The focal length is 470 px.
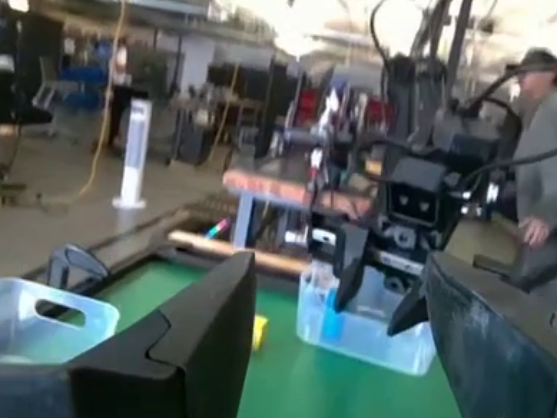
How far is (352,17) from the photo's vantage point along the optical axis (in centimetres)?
485.0

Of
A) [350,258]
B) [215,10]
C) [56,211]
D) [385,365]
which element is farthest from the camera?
[215,10]

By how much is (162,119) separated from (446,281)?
212.35 inches

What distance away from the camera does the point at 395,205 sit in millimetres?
399

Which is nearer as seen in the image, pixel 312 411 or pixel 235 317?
pixel 235 317

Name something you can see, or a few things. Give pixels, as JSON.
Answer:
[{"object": "person", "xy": [554, 188]}]

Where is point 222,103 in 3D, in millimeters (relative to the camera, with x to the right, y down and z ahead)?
(-608, -1164, 5139)

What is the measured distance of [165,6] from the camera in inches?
198.05

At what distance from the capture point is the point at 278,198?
1857 mm

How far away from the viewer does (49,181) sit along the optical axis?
461.9 centimetres

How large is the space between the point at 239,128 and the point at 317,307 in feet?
15.411

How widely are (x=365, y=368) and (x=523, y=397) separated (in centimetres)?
53.9

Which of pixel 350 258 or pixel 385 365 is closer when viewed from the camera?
pixel 350 258

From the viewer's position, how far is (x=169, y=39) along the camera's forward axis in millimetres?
5078

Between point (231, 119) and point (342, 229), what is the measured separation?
488.9 cm

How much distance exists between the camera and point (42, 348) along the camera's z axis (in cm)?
47.1

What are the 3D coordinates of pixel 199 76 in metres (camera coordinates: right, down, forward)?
(-0.860, -1.462, 5.127)

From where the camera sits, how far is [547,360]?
6.1 cm
